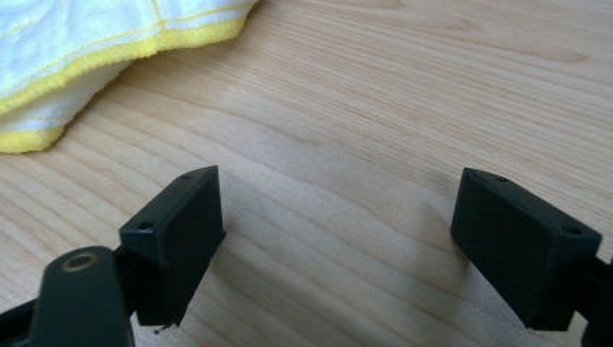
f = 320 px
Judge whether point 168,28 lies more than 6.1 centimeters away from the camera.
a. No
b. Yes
b.

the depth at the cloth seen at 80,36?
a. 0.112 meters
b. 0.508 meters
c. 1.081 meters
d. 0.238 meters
a.

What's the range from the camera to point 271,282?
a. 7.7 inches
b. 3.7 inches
b.

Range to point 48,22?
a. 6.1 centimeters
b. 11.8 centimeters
b.

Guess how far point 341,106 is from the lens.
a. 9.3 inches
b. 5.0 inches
b.

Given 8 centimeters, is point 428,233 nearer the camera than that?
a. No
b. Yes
a.

